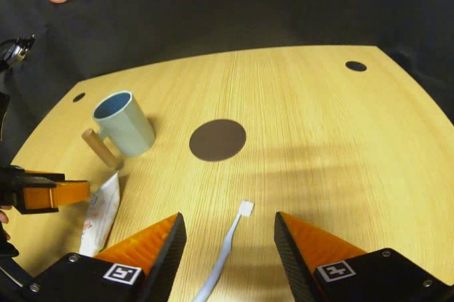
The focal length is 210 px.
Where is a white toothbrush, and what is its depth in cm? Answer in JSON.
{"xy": [221, 259], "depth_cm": 17.1}
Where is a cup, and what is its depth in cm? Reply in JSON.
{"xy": [125, 124], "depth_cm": 26.3}
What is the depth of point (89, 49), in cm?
53.1
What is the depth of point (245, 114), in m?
0.329
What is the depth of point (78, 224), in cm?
22.1
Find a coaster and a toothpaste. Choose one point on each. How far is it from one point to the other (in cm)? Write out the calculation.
Coaster: pixel (217, 140), depth ≈ 29.7 cm
Toothpaste: pixel (101, 214), depth ≈ 21.8 cm
Gap in the image plane ≈ 18.2 cm
Depth gap = 29.7 - 21.8 = 7.9 cm
Total distance = √(gap in the image plane² + depth gap²) = √(18.2² + 7.9²) = 19.8 cm
